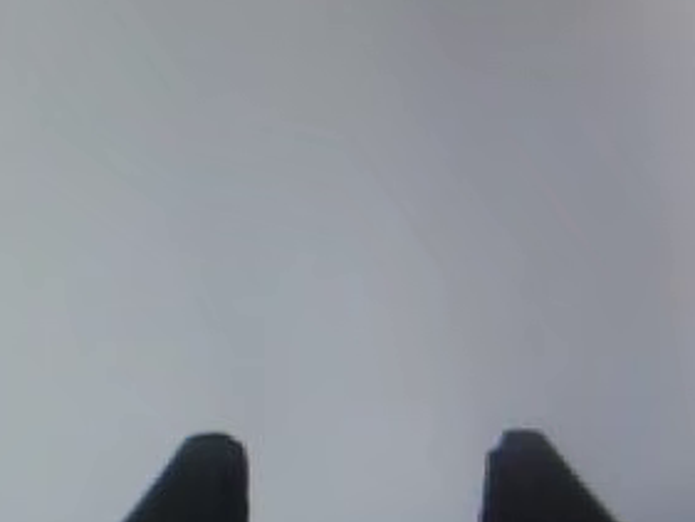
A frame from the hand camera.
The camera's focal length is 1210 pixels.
What's the depth of the surface at (607, 233) in this frame?
A: 16.0 centimeters B: 3.7 centimeters C: 33.0 centimeters D: 7.7 centimeters
-> C
How far does the surface at (629, 466) lie from the point of view of this shot?
A: 21.4 centimeters B: 8.4 centimeters C: 34.2 centimeters D: 13.4 centimeters
-> C
Tell me how far into the scene the surface at (218, 357) sits, measured from the camera.
A: 52.2 centimeters B: 10.7 centimeters C: 18.1 centimeters D: 30.7 centimeters
-> D
What is the distance between the camera and the surface at (602, 342)?
A: 33.4 centimeters B: 56.4 centimeters C: 19.8 centimeters D: 95.2 centimeters
-> A
Guess how far the surface at (179, 243) is from the lens.
A: 43.0 centimeters B: 30.1 centimeters
-> B
Work out how far the surface at (387, 478) is from the camera's viewpoint.
A: 20.4 centimeters B: 32.4 centimeters
-> B
Estimate the real-world distance between the surface at (387, 478) and the surface at (602, 342).
A: 6.9 centimeters B: 3.4 centimeters C: 28.2 centimeters D: 14.0 centimeters
-> A
how about the surface at (236, 107), is it farther than 40 centimeters from the camera
A: Yes B: No
-> B
